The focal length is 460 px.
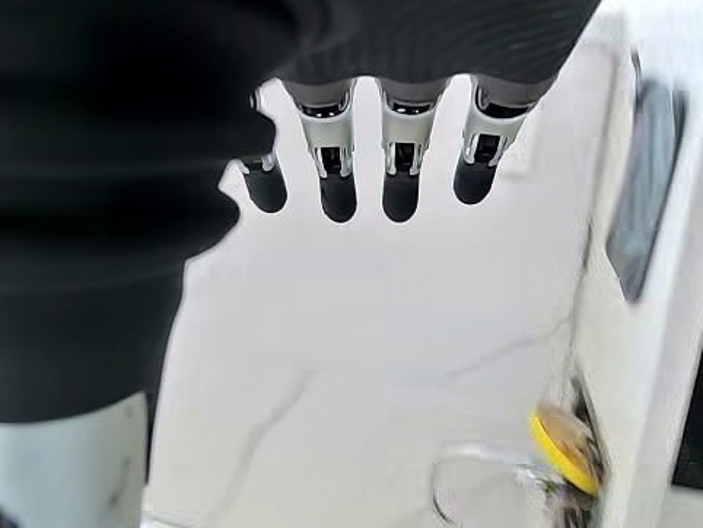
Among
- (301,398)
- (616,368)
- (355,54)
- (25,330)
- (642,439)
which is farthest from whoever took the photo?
(301,398)

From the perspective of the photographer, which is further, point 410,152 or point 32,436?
point 410,152

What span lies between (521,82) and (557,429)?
835 millimetres

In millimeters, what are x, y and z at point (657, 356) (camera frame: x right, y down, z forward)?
(331, 100, 484)

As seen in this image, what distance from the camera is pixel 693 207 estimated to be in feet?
1.473

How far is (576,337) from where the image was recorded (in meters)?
0.950

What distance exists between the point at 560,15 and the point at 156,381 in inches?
3.30

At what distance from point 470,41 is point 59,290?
0.071m

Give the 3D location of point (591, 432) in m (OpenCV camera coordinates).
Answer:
(0.388, 0.272, 0.723)

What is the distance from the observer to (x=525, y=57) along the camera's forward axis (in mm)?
83

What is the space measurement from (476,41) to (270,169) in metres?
0.086

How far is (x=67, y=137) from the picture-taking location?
4.4 cm

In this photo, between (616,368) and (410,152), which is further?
(616,368)

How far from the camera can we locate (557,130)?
938mm

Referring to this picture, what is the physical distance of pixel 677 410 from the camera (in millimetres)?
487

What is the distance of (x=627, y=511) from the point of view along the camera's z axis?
0.522 metres

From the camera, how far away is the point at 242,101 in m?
0.061

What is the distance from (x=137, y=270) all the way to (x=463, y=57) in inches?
2.56

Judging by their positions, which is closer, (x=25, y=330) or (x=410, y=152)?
(x=25, y=330)

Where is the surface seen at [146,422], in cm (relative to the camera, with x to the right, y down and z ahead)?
(-2.9, 2.3, 6.6)

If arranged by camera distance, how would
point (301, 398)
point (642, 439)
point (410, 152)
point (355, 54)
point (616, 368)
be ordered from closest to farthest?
point (355, 54) < point (410, 152) < point (642, 439) < point (616, 368) < point (301, 398)

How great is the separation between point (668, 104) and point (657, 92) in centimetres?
5.7

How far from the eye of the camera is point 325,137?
0.468 feet
